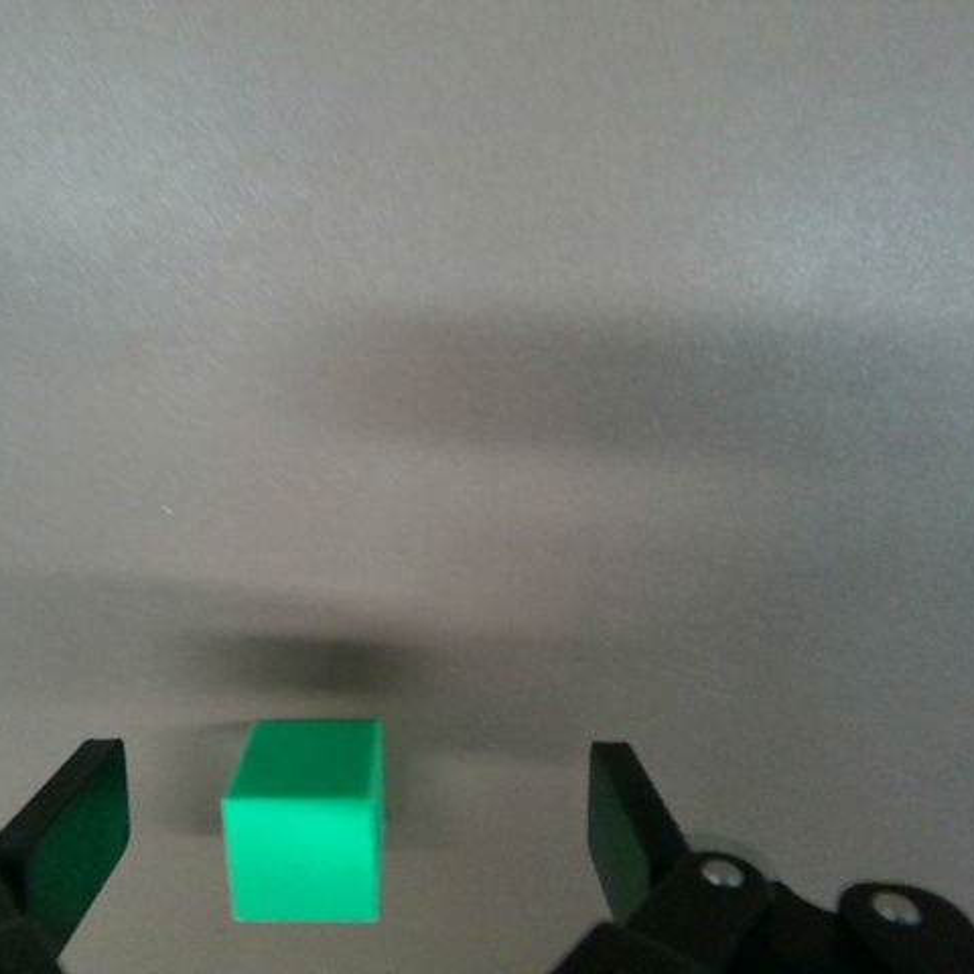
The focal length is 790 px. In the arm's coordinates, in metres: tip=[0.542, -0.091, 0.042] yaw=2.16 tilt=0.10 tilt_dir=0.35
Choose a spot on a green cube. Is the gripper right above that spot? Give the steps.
Green cube: at (303, 824)
Spot straight below the gripper: (373, 692)
Error right in the picture ~ -0.014 m
Error up in the picture ~ -0.014 m
Picture right, in the arm's axes = (cos(yaw), sin(yaw)) = (cos(2.16), sin(2.16)) = (-0.556, 0.831)
Picture up, in the arm's axes = (-sin(yaw), cos(yaw)) = (-0.831, -0.556)
Move = error right * picture right + error up * picture up = -0.014 * (-0.556, 0.831) + (-0.014) * (-0.831, -0.556) = (0.019, -0.004) m
Goal = tip + move = (0.542, -0.091) + (0.019, -0.004) = (0.561, -0.095) m
Distance to move = sqrt(0.019**2 + (-0.004)**2) = 0.019 m
Lined up (within 0.02 m)? 0.019 < 0.02, so yes
